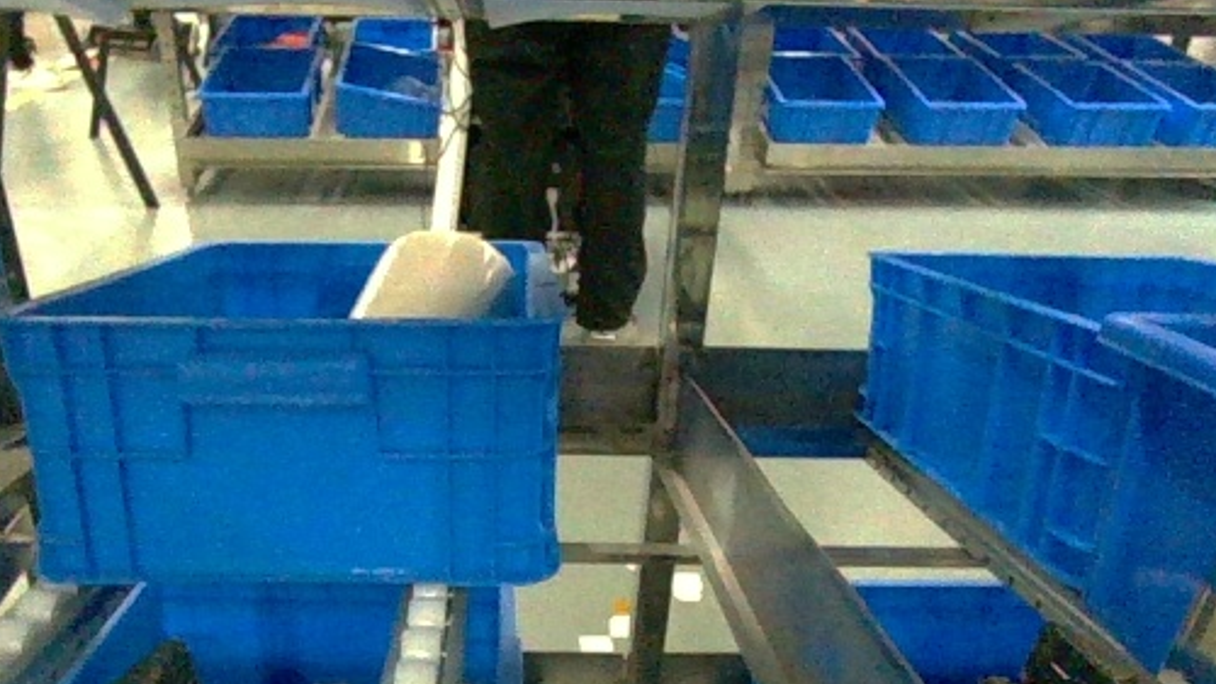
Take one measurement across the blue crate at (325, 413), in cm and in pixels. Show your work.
Actual size ≈ 29.7 cm
Edges: (27, 413), (555, 413)
Size in pixels = 555 - 27 = 528 px
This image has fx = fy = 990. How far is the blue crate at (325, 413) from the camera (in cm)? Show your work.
Depth = focal length * actual size / size in pixels = 990 * 29.7 / 528 = 55.7 cm
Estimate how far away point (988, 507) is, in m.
0.697
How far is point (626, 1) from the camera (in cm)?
61.6
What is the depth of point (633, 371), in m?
0.980
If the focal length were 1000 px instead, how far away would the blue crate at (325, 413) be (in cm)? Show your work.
Depth = focal length * actual size / size in pixels = 1000 * 29.7 / 528 = 56.2 cm
